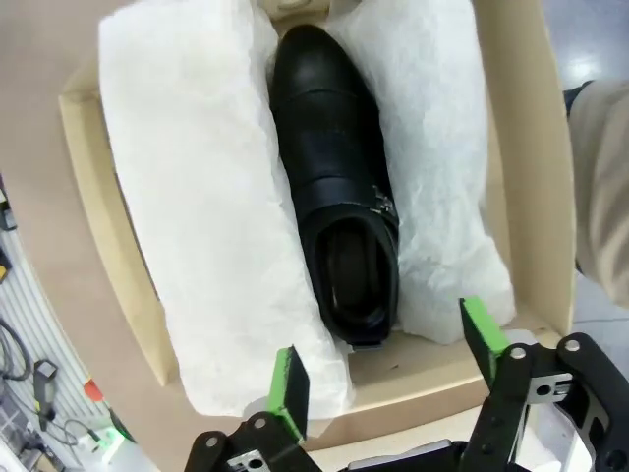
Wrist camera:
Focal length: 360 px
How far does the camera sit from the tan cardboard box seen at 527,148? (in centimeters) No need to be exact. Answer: 27cm.
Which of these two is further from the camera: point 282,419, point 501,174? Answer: Point 501,174.
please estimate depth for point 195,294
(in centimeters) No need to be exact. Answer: 26cm.
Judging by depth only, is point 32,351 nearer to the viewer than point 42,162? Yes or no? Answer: No.
